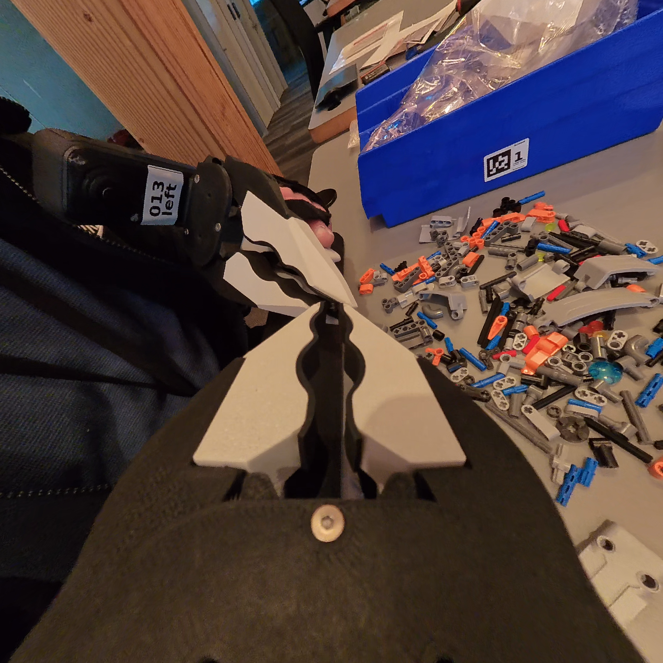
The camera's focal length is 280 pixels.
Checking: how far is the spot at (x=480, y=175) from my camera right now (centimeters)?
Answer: 30.4 centimeters
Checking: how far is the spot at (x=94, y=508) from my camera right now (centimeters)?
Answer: 18.7 centimeters
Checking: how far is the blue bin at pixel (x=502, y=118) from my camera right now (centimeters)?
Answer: 25.6 centimeters
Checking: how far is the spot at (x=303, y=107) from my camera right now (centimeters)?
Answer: 381.1 centimeters
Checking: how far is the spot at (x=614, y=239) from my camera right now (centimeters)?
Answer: 22.8 centimeters
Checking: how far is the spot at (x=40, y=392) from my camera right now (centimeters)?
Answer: 19.0 centimeters
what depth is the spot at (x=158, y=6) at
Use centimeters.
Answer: 45.5 centimeters
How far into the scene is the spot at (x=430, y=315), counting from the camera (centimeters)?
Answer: 25.9 centimeters
